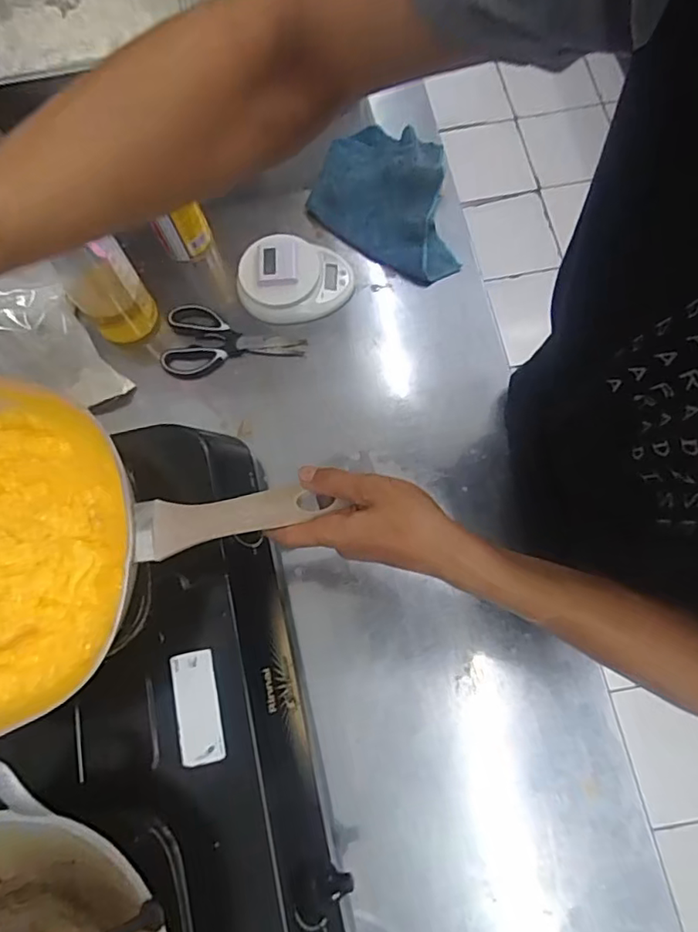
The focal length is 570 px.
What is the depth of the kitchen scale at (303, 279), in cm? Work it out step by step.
Edges: (236, 279), (354, 279)
Real size parallel to the image plane ≈ 15.7 cm
Size in the image = 354 − 236 = 118 px
Distance = focal length × real size / size in the image = 570 × 15.7 / 118 = 75.8 cm
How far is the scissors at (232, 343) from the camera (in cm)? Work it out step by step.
Edges: (167, 322), (307, 344)
Real size parallel to the image plane ≈ 18.7 cm
Size in the image = √((307 − 167)² + (344 − 322)²) = 142 px
Distance = focal length × real size / size in the image = 570 × 18.7 / 142 = 75.1 cm
